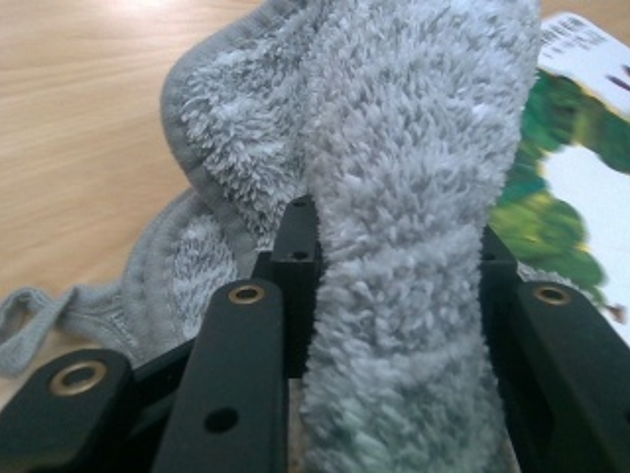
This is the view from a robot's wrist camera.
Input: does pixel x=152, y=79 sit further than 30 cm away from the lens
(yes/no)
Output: No.
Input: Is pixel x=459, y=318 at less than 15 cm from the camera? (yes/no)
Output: Yes.
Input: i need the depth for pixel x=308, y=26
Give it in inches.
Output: That's 4.5 in.
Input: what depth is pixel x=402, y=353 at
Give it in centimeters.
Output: It's roughly 6.9 cm from the lens.
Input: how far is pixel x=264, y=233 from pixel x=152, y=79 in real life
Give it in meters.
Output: roughly 0.104 m
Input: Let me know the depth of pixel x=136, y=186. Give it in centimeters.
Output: Close to 15.5 cm.
